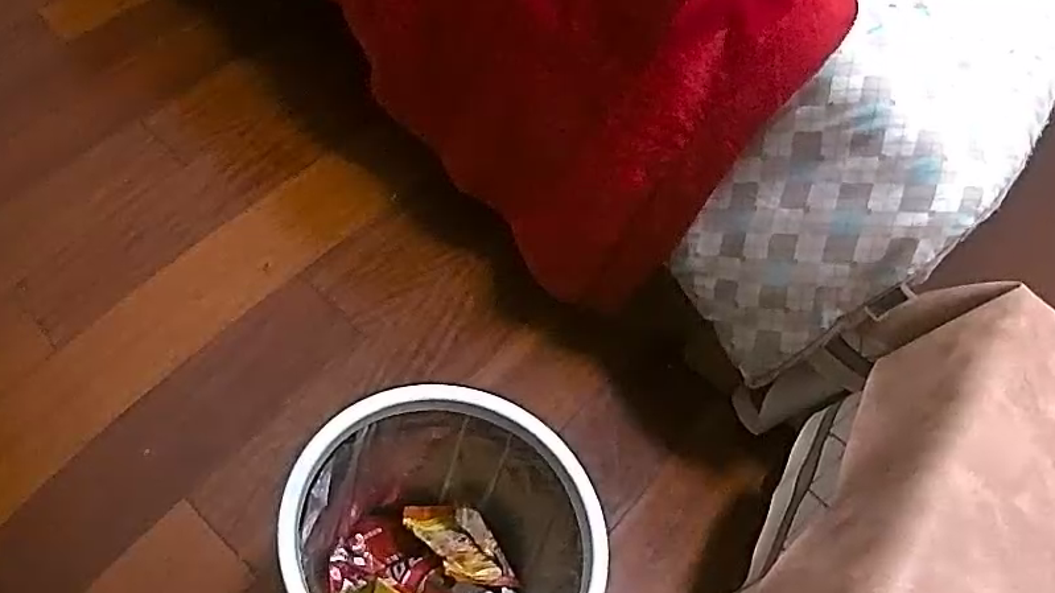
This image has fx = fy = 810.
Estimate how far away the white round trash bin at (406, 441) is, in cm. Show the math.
Physical size ≈ 24.2 cm
Edges: (277, 546), (606, 546)
Size in the image = 606 − 277 = 329 px
Distance = focal length × physical size ÷ size in the image = 810 × 24.2 ÷ 329 = 59.6 cm
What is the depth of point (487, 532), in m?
0.729
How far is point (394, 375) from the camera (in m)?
0.910
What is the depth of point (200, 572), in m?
0.742
